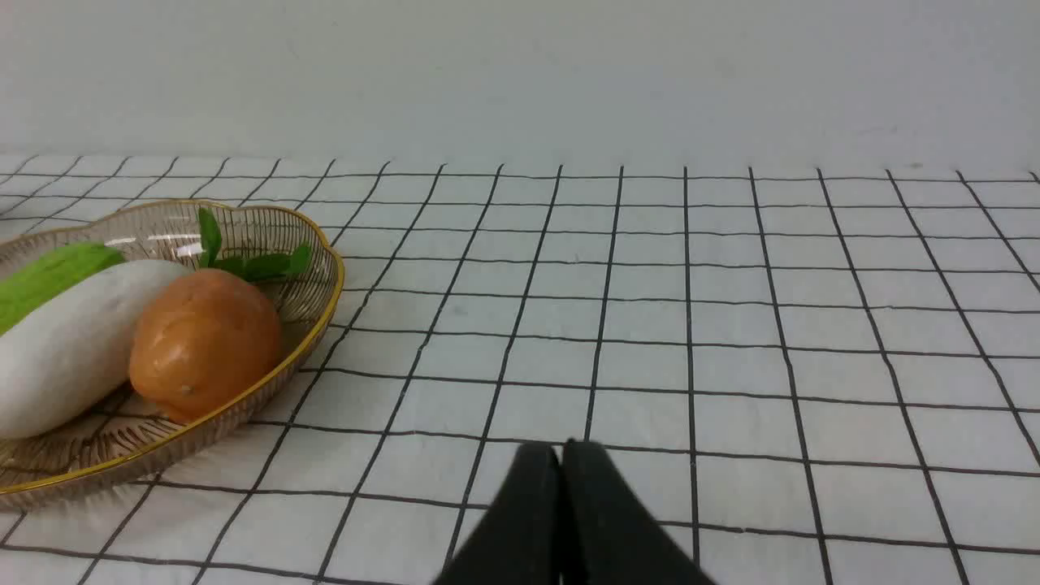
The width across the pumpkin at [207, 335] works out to 2.8 inches.
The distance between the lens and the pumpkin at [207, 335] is 13.2 inches.
